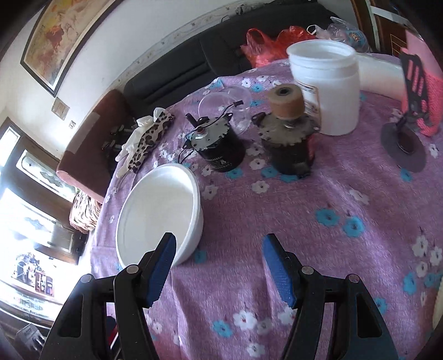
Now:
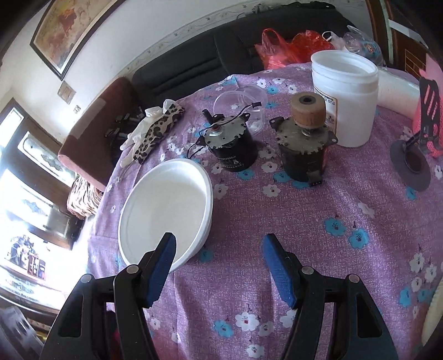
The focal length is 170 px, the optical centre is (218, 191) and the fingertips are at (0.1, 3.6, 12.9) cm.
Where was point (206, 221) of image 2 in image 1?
[194, 221]
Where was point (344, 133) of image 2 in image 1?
[330, 121]
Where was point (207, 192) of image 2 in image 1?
[194, 193]
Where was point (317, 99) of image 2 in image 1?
[293, 89]
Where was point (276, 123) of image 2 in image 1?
[257, 119]
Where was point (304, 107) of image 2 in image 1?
[281, 98]
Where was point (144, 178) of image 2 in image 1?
[137, 185]
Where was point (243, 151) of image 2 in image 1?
[227, 150]
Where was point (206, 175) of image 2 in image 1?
[193, 176]
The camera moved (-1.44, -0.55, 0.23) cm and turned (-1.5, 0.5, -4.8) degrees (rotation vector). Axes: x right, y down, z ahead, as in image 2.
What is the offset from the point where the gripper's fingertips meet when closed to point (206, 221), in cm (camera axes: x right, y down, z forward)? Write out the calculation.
Same point in image 1: (194, 221)
Lens distortion: small
Without the rotation = (194, 221) rotated by (1.5, -0.5, 4.8) degrees = (190, 214)
Shift in x = 190 − 206 = -16 px
Pixels from centre = 190 − 218 = -28 px
Depth = (focal length × move right − pixels from centre × move ahead) ÷ shift = (170 × (-1.44) − (-28) × 0.23) ÷ (-16) = (-244.8 − (-6.44)) ÷ (-16) = -238.36 ÷ (-16) = 14.9 cm
Right of the camera = (x − centre x) × depth ÷ focal length = (206 − 218) × 14.9 ÷ 170 = -1.1 cm
Down from the camera = (y − centre y) × depth ÷ focal length = (221 − 191) × 14.9 ÷ 170 = 2.6 cm
Offset = (right, down, depth) − fingertips = (-1.1, 2.6, 14.9) − (0.1, 3.6, 12.9) = (-1.2, -1.0, 2.0) cm
Would closing now pinch that exact spot? no
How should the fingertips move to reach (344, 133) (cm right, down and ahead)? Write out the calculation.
Same point in image 1: (330, 121)
Lens distortion: too large to triangulate
Depth ≈ 15.2 cm
Right of the camera ≈ 14.9 cm
Down from the camera ≈ -6.9 cm
Offset = (right, down, depth) − fingertips = (14.9, -6.9, 15.2) − (0.1, 3.6, 12.9) = (14.8, -10.5, 2.3) cm
Would closing now pinch that exact spot? no
